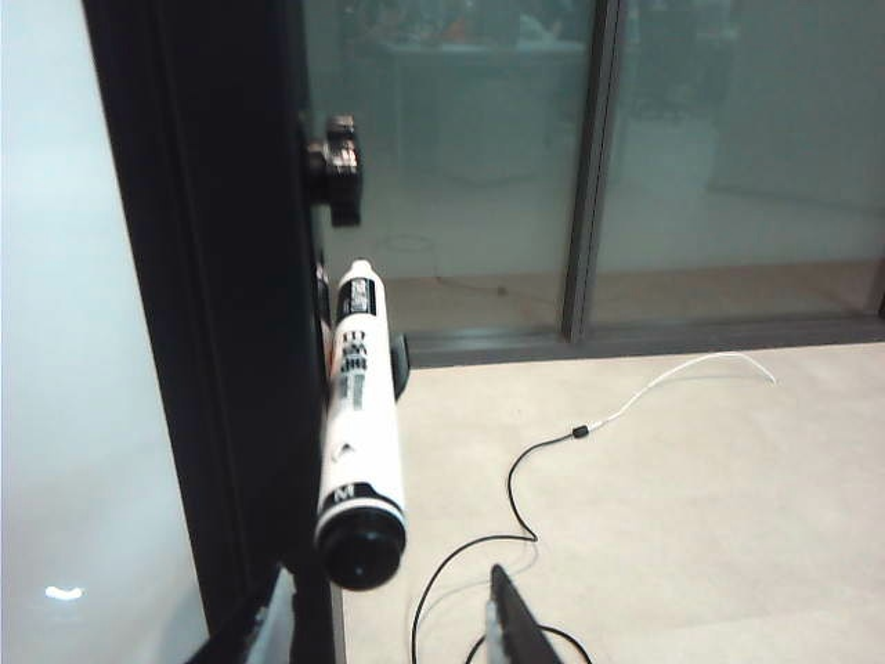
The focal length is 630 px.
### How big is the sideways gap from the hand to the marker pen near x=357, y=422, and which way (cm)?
1.1 centimetres to the left.

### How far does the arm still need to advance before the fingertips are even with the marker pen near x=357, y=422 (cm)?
4.0 centimetres.

